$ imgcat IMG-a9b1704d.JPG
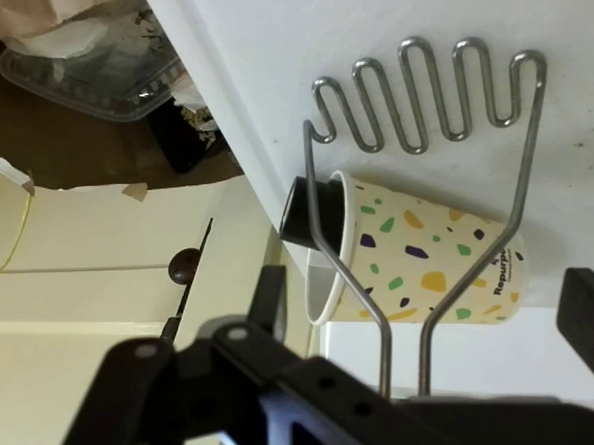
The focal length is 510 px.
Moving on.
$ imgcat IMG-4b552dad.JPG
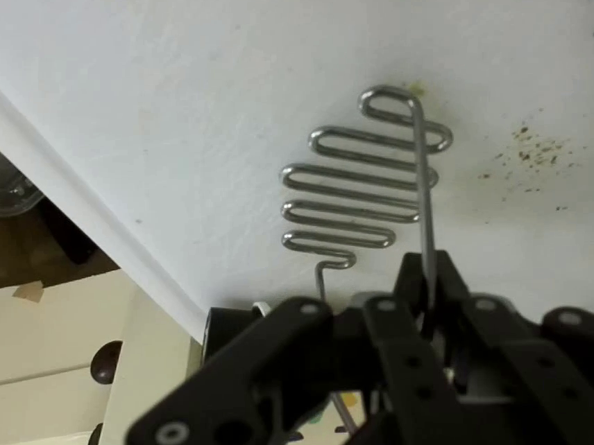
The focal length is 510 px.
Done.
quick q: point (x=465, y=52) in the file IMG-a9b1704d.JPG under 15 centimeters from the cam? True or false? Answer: False.
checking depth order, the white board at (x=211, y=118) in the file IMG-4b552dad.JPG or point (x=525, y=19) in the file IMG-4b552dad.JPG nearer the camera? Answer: Point (x=525, y=19) in the file IMG-4b552dad.JPG.
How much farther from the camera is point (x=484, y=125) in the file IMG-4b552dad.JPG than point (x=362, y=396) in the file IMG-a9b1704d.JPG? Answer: 10.3 centimeters.
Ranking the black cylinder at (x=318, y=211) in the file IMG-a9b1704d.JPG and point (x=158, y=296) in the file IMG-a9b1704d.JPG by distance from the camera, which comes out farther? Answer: Point (x=158, y=296) in the file IMG-a9b1704d.JPG.
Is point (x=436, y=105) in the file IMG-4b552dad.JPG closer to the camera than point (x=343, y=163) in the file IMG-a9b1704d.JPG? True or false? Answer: True.
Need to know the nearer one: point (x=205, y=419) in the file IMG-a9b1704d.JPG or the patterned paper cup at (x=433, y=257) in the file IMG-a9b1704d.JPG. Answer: Point (x=205, y=419) in the file IMG-a9b1704d.JPG.
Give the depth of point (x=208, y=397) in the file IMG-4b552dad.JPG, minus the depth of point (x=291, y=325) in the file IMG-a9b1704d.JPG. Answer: -46.7 centimeters.
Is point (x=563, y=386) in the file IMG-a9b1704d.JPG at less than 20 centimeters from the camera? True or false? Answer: False.
